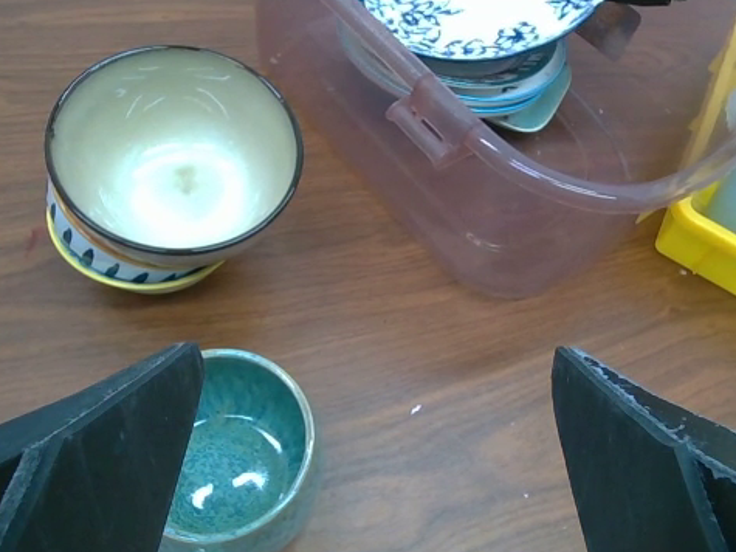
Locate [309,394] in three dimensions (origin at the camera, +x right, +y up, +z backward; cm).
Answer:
(-3.8, -7.7, -39.7)

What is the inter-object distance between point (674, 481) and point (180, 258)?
271 mm

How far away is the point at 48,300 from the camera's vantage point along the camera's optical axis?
1.327 ft

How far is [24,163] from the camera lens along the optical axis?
0.457 metres

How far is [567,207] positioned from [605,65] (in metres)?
0.333

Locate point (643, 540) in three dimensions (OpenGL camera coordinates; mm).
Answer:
(43, -41, -92)

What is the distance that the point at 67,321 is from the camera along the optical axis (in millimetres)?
399

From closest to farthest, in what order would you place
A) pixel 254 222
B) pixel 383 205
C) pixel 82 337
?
pixel 254 222 → pixel 82 337 → pixel 383 205

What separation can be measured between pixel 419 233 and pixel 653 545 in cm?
38.0

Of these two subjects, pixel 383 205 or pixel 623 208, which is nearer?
pixel 623 208

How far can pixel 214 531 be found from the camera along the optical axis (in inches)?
13.25

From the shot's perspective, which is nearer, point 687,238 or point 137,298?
point 137,298

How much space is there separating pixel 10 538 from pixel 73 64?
527mm

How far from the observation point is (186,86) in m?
0.353

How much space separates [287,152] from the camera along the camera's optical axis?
349 mm

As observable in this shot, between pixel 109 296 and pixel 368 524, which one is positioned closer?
pixel 368 524

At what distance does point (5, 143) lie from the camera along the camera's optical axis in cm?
46.5

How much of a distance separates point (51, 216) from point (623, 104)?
0.519 meters

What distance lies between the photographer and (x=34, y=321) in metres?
0.396

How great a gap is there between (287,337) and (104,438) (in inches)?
12.35

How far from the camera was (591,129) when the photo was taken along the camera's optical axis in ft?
1.906

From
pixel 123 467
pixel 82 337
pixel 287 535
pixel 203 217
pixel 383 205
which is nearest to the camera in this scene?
pixel 123 467

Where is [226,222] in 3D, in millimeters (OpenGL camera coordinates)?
(-82, 31, -359)
